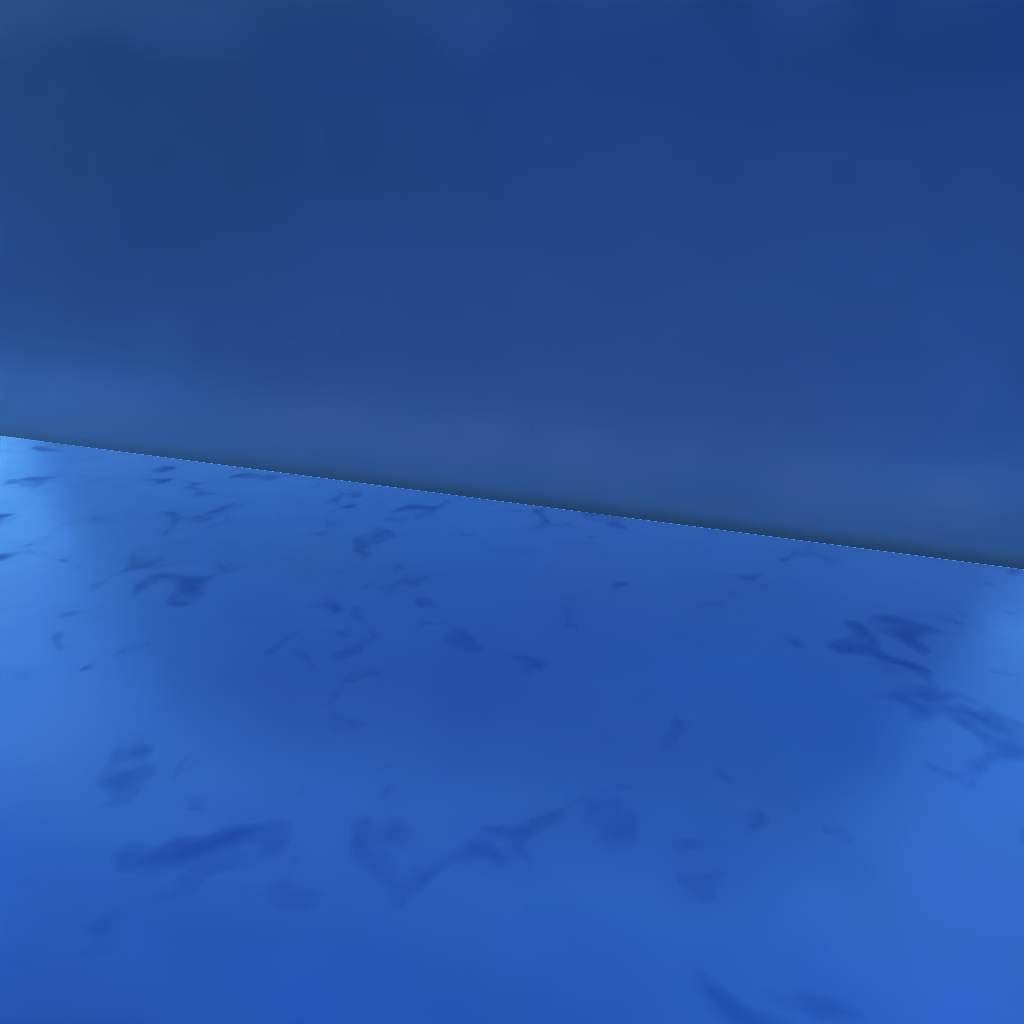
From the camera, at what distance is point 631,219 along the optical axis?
398 mm

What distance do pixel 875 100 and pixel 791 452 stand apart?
16.2 cm

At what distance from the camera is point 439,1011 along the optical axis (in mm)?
190

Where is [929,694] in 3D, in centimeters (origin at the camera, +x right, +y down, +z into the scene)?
(15.1, 6.6, 29.4)

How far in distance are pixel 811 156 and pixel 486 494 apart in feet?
0.797

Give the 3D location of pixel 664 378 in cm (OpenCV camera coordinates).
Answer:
(7.9, -6.9, 42.5)

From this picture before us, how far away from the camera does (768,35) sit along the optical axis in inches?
13.78

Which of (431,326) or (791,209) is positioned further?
(431,326)

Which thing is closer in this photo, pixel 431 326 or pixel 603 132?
pixel 603 132

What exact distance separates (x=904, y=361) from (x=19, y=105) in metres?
0.510

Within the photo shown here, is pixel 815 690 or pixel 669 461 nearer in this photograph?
pixel 815 690

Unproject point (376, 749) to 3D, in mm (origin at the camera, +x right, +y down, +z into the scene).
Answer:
(-45, 78, 270)

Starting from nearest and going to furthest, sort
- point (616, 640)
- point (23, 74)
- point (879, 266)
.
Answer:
point (616, 640) < point (879, 266) < point (23, 74)

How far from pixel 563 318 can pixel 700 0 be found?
0.151 meters

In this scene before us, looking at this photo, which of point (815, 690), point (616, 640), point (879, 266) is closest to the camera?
point (815, 690)

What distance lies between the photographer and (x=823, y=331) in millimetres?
392

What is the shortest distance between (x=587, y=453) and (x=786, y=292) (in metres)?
0.132

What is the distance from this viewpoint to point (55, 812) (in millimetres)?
246

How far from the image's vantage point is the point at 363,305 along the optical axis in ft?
1.513

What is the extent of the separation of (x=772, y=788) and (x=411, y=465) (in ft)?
0.992

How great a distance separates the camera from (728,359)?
411 mm

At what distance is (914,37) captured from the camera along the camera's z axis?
1.099 ft

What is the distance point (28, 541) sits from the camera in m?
0.408
